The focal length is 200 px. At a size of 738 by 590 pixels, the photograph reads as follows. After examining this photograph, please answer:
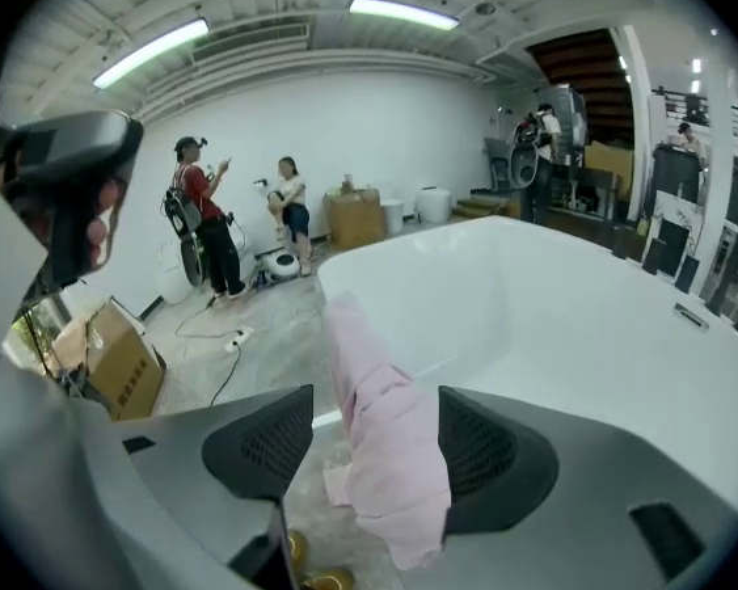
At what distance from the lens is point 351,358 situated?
0.234m

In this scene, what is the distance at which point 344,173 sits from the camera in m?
2.542

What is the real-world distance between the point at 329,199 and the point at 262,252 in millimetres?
1317

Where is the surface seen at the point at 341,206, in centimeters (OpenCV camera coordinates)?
(-30.8, -98.0, 206.0)

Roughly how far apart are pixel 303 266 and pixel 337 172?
1578 millimetres

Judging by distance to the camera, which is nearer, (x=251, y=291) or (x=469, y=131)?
(x=251, y=291)

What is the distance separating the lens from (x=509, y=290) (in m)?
0.620

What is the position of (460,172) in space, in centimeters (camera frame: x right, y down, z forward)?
(166.1, -223.1, 302.9)

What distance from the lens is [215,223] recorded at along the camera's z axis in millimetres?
1397

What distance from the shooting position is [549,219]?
1856 millimetres

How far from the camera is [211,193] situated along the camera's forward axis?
50.83 inches

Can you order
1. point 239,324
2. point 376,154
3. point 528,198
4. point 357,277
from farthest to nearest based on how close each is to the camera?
1. point 376,154
2. point 528,198
3. point 239,324
4. point 357,277

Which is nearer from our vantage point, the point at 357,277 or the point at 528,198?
the point at 357,277

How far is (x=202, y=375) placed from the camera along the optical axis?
3.116 feet

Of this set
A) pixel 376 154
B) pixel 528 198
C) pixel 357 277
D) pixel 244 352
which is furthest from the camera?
pixel 376 154

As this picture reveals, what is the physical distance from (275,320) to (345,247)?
1290 mm

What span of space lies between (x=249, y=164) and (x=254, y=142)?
12.12 inches

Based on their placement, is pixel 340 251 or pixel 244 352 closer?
pixel 244 352

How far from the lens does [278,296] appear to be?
164.2cm

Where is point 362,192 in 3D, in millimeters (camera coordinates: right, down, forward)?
(-79, -1186, 2111)

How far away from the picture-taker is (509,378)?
600mm

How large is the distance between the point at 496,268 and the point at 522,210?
1891 millimetres

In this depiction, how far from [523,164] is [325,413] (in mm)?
2456
